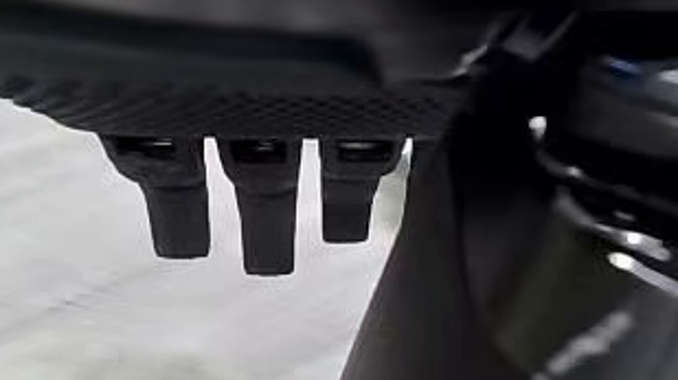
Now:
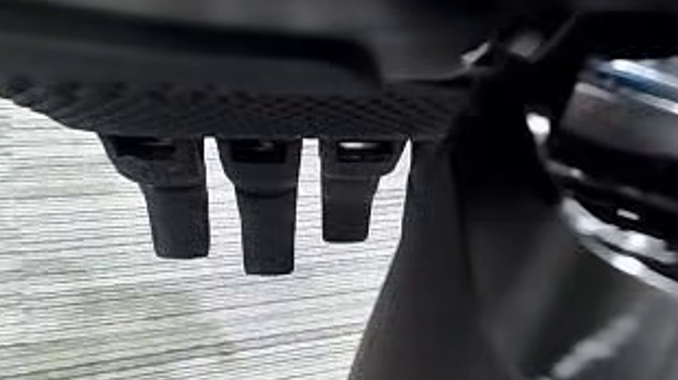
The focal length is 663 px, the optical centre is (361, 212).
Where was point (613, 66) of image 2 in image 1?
moved
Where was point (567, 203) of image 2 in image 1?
on the gripper
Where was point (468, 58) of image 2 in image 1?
on the gripper
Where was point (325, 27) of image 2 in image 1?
on the gripper
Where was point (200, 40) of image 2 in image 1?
on the gripper
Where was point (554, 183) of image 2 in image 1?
on the gripper
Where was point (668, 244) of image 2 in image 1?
on the gripper
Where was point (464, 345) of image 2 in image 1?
on the gripper
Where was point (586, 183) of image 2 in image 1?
on the gripper
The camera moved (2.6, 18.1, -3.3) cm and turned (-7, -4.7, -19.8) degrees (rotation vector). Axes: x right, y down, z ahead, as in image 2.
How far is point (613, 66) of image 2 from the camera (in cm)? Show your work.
In image 1: it moved, so can't triangulate
Depth ≈ 6.1 cm
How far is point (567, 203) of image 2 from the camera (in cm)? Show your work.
In image 1: it moves with the camera, so can't triangulate
Depth ≈ 5.7 cm
